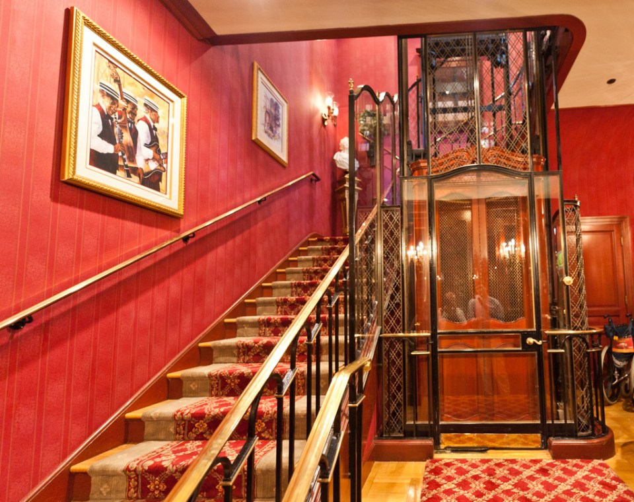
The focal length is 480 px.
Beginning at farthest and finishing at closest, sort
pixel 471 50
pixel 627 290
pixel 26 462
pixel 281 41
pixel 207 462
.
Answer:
pixel 627 290 > pixel 471 50 > pixel 281 41 > pixel 26 462 > pixel 207 462

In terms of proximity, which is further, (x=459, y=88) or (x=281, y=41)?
(x=459, y=88)

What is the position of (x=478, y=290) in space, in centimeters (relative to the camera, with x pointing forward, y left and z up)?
(418, -141, -35)

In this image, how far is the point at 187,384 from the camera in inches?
120

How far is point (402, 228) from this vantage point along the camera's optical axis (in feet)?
13.6

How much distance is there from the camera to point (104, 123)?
262cm

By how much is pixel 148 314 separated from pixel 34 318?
2.84 feet

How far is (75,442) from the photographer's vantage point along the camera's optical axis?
7.69 feet

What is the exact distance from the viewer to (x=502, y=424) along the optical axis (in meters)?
4.00

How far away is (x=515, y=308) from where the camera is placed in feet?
13.4

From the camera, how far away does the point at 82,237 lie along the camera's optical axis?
2463 mm

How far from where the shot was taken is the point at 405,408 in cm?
385

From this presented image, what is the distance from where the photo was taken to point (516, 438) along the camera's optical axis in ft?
13.5

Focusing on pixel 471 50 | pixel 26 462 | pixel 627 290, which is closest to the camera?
pixel 26 462

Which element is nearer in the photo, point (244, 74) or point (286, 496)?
point (286, 496)

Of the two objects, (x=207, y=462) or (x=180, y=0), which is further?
(x=180, y=0)

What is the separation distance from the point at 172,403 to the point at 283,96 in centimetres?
383

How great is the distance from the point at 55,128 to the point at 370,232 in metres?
2.49

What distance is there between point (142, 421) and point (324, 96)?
5867 millimetres

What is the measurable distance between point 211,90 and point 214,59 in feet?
0.93

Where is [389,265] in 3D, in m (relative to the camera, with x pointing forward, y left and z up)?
(4.25, -0.65, -0.13)

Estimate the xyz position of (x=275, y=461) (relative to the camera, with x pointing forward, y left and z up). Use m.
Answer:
(2.19, 0.19, -0.97)

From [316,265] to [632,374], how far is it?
346 cm
